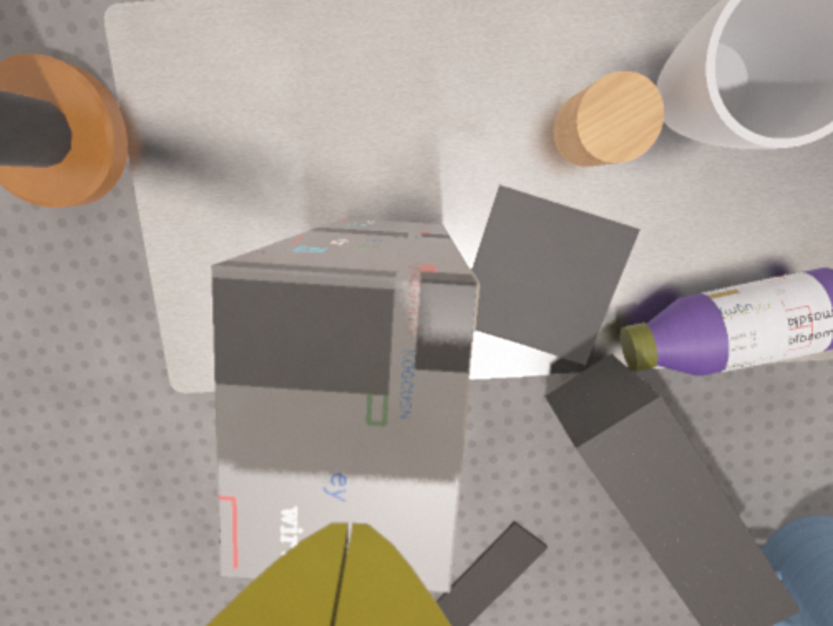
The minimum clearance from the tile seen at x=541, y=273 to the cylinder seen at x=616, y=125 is 2.5 cm.
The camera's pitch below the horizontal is 78 deg.
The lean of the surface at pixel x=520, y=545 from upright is 90 deg.
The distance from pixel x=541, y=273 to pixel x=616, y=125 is 10.6 cm.
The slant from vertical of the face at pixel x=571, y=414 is 0 deg.
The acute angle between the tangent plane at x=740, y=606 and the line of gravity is 90 deg.
